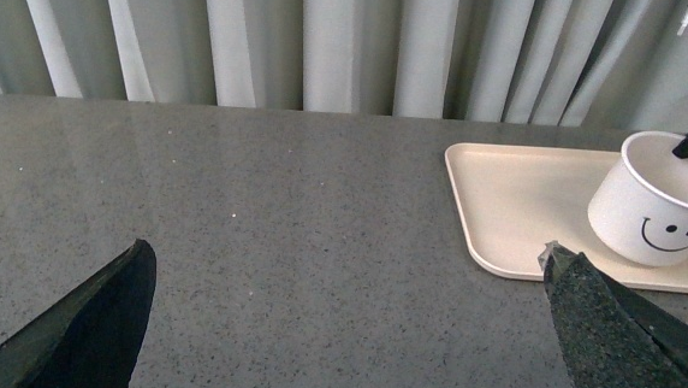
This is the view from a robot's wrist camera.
* **the mug at (638, 207) camera range:** 383 mm
* **side shift to align with the mug at (638, 207):** 262 mm to the right
